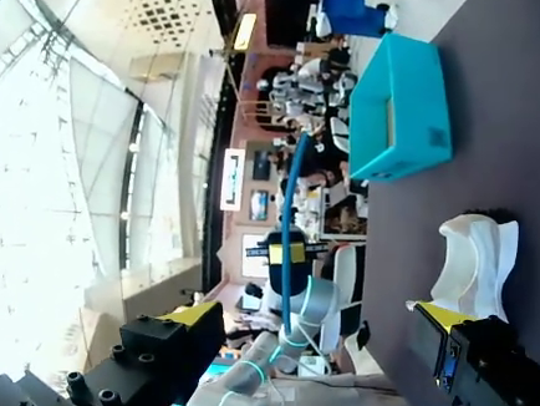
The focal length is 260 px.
> Is pixel (268,80) in front of pixel (152,75), as seen from the camera? Write 1 for yes and 0 for no.
1
> In this picture, how far from the camera is pixel (484,136)? Answer in cm. Digits only.
33
> Compute the depth of pixel (306,82) in camera coordinates. Answer in cm. Digits only.
424
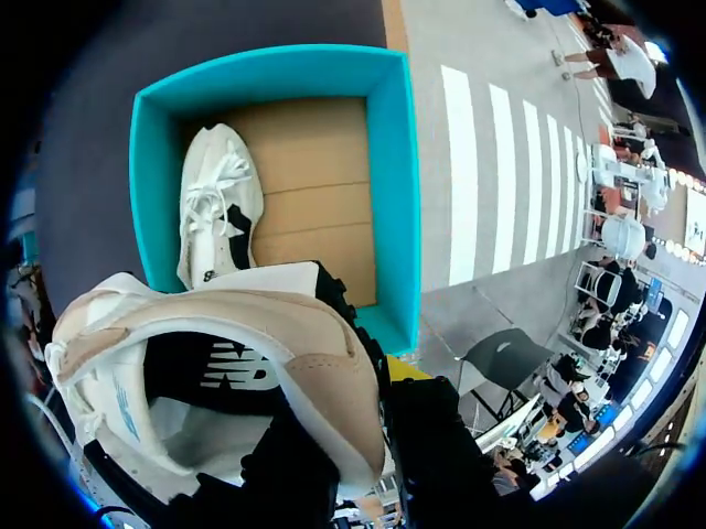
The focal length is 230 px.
> Is pixel (364,117) in front of pixel (516,211), as seen from the camera? Write 1 for yes and 0 for no.
1
> In this picture, how far from the camera is pixel (193,208)? Answer in cm. Digits only.
20
> Compute the depth of pixel (528,223) in camera coordinates. Answer in cm. Digits only.
160
